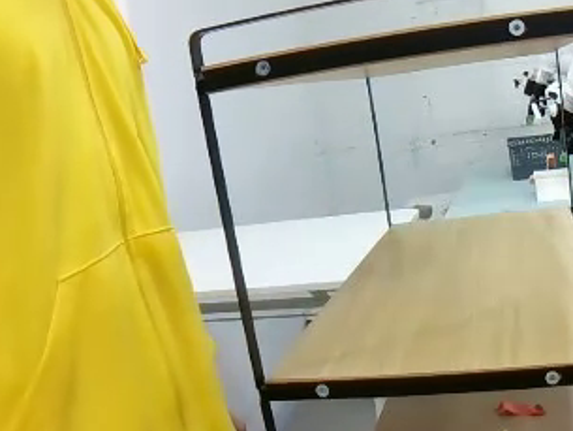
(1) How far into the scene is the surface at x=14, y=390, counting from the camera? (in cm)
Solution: ~49.5 centimeters
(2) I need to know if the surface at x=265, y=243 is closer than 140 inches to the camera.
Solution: yes
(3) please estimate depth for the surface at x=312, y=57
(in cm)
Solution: ~32.8 centimeters
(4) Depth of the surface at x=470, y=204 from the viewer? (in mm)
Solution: ~2038 millimeters
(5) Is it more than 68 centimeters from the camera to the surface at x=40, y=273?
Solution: no
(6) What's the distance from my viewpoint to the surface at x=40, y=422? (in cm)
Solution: ~50.6 centimeters
